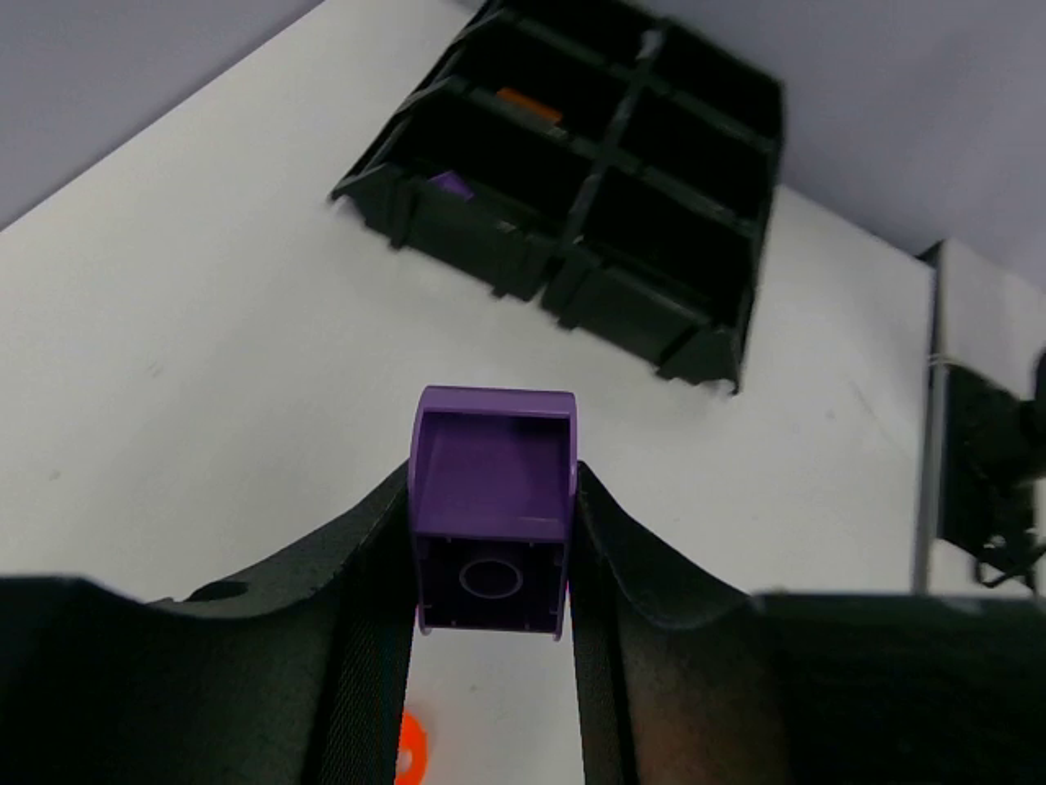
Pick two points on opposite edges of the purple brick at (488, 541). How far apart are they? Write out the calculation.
Real size ≈ 5.6 cm
Edges: (484, 628), (496, 389)
Apparent size = √((496 - 484)² + (628 - 389)²) = 239 px
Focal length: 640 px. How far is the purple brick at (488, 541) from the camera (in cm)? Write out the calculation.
Distance from the camera = focal length · real size / apparent size = 640 · 5.6 / 239 = 15.0 cm
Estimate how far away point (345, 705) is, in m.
0.080
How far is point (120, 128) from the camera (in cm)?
48.0
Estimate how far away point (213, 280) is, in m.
0.450
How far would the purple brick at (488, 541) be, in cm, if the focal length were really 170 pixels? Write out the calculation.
Distance from the camera = focal length · real size / apparent size = 170 · 5.6 / 239 = 4.0 cm
